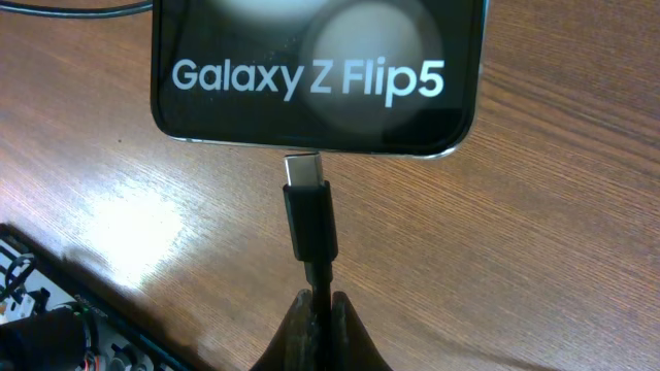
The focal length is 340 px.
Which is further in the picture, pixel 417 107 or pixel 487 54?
pixel 487 54

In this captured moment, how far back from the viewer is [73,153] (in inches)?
15.34

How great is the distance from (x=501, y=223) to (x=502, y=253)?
2.3cm

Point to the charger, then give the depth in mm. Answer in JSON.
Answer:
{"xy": [308, 218], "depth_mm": 83}

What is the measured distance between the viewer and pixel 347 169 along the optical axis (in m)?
0.29

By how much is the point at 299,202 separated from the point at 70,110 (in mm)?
444

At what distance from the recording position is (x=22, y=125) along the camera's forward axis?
418 mm

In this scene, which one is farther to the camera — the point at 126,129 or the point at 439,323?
the point at 126,129

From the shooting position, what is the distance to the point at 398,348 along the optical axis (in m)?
0.27

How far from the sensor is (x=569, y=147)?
245mm

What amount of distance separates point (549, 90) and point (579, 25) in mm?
52

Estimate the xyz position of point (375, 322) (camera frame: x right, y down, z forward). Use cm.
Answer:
(4.1, 11.5, 27.8)

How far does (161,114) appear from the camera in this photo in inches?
2.95

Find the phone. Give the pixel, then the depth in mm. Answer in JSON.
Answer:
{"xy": [314, 71], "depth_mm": 67}

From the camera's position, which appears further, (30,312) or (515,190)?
(30,312)

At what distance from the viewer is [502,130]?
0.849 ft

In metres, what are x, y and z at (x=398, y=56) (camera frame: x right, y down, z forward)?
(0.013, -0.024, 0.063)

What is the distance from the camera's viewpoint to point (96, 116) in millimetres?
383

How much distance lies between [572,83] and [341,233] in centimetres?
21.1
